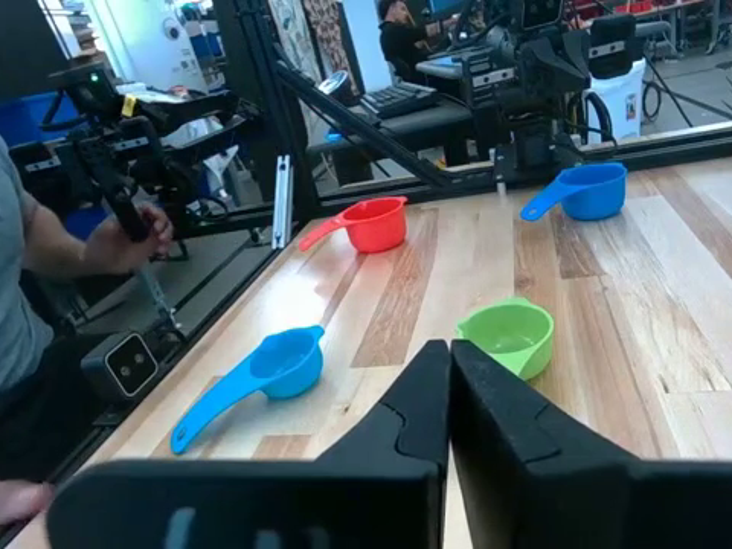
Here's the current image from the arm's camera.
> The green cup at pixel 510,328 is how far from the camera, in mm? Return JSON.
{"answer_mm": 381}
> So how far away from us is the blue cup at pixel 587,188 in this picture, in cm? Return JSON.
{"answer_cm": 54.7}
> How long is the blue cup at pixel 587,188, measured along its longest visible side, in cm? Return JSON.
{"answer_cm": 9.7}
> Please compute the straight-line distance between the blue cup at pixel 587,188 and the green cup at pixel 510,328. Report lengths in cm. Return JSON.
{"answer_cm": 24.8}
